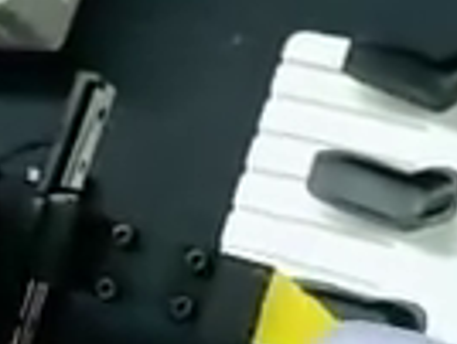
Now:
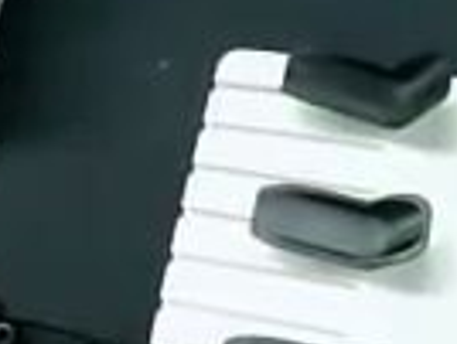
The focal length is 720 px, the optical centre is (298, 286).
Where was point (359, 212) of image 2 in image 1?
[401, 180]
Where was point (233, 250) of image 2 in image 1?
[289, 205]
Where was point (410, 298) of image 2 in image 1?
[439, 259]
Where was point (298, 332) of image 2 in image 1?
[340, 279]
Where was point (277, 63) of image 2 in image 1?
[339, 46]
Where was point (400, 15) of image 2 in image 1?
[450, 13]
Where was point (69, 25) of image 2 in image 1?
out of view
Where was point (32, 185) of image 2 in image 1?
[111, 136]
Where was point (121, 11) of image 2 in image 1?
out of view
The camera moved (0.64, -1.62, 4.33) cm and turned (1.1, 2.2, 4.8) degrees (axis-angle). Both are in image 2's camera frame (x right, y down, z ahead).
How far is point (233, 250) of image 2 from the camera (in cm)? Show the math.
Match in image 1: (289, 205)
Lens distortion: small
With the camera's turn undone = (289, 205) rotated by (-1.1, -2.2, -4.8) degrees = (255, 221)
Disparity in y = 221 - 250 = -29 px
Pixels from centre = 221 - 286 = -65 px
Depth = (focal length * move down - pixels from centre * move ahead) / disparity = (720 * (-1.62) - (-65) * 4.33) / (-29) = (-1166.4 - (-281.45)) / (-29) = -884.95 / (-29) = 30.5 cm
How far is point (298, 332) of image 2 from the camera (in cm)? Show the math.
Match in image 1: (340, 279)
Lens distortion: small
With the camera's turn undone = (340, 279) rotated by (-1.1, -2.2, -4.8) degrees = (312, 290)
Disparity in y = 290 - 332 = -42 px
Pixels from centre = 290 - 286 = 4 px
Depth = (focal length * move down - pixels from centre * move ahead) / disparity = (720 * (-1.62) - 4 * 4.33) / (-42) = (-1166.4 - 17.32) / (-42) = -1183.72 / (-42) = 28.2 cm
